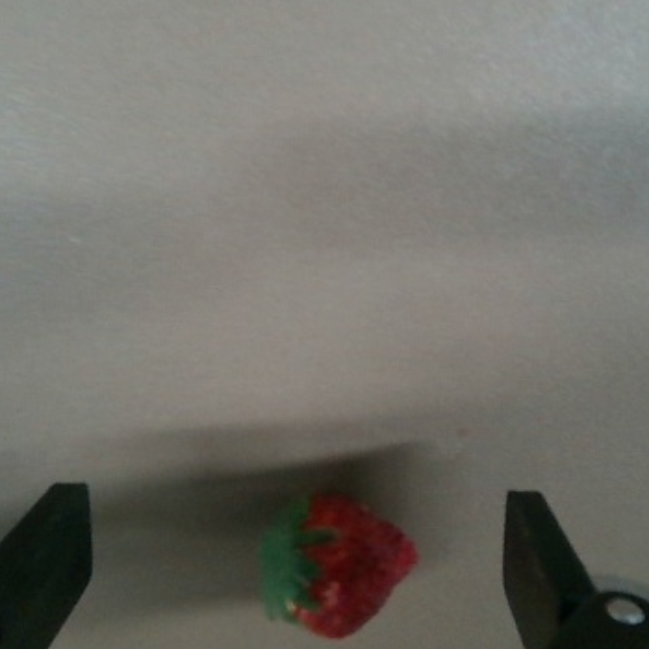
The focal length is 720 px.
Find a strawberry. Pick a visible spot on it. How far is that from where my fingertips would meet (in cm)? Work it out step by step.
Where the fingertips would meet: at (298, 532), depth ≈ 16.4 cm
Strawberry: at (334, 559), depth ≈ 15.9 cm
Forward = object depth - fingertip depth = 15.9 - 16.4 = -0.5 cm
Right of the fingertips ≈ 0.8 cm
Down from the fingertips ≈ 0.4 cm
Straight-line distance = sqrt(forward^2 + right^2 + down^2) = sqrt((-0.5)^2 + 0.8^2 + 0.4^2) = 1.0 cm
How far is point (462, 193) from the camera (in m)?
0.172
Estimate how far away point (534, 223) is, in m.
0.175
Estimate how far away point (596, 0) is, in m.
0.168
